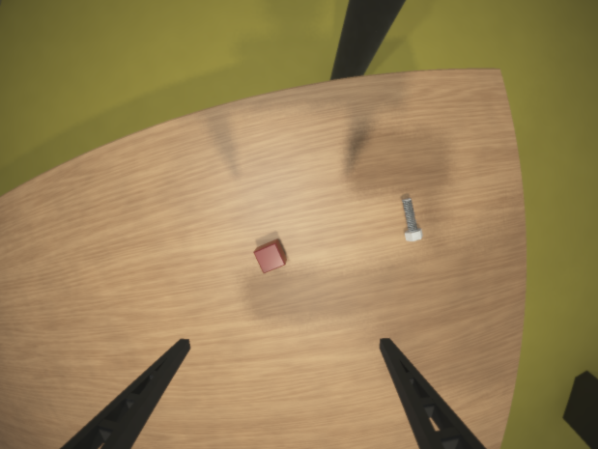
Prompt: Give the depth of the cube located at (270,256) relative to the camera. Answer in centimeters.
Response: 27.6 centimeters

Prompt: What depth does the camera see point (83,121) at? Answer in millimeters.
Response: 1023 millimeters

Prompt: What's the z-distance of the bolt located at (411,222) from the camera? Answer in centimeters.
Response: 28.1 centimeters

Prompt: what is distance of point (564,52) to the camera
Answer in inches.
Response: 36.2 inches

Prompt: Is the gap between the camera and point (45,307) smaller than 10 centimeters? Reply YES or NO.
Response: NO

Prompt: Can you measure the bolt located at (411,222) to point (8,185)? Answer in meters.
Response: 1.771 meters

